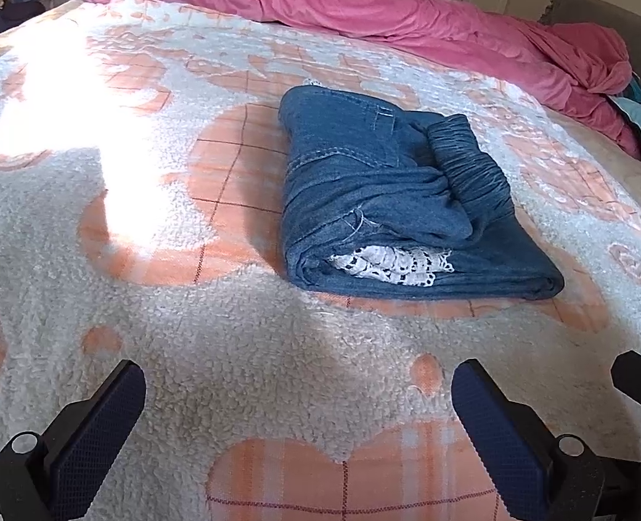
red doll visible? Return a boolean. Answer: false
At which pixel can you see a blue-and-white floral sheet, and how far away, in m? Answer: I can't answer that: there isn't a blue-and-white floral sheet in the photo.
